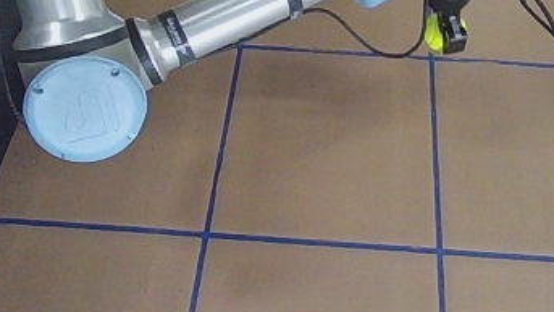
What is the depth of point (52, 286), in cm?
97.6
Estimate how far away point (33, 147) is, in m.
1.116
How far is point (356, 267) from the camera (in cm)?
98.8
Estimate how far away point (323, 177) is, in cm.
108.3
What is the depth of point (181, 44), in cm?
77.4
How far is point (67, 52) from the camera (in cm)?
58.9
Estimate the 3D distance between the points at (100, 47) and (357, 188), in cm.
59.8
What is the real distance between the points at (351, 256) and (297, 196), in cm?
13.9
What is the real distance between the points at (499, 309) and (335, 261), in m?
0.274
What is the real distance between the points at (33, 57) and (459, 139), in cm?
78.2
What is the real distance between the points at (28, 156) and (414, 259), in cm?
72.4
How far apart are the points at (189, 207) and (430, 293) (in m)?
0.434
